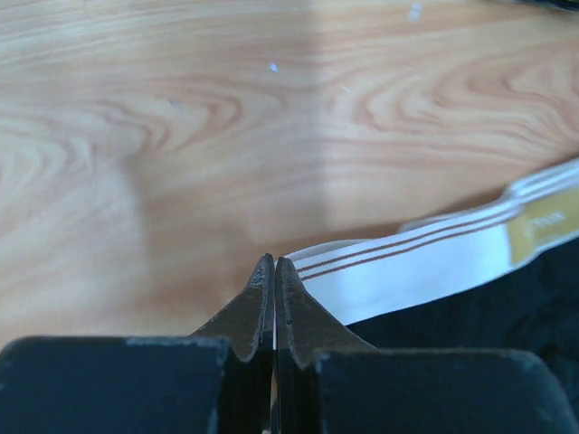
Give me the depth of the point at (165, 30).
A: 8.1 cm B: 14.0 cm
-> B
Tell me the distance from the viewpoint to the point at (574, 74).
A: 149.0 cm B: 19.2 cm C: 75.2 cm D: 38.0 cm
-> B
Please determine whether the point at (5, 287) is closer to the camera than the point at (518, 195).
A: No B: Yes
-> B
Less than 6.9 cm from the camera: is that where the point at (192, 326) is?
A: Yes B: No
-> B
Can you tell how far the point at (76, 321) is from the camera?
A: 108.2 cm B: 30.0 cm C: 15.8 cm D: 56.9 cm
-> C
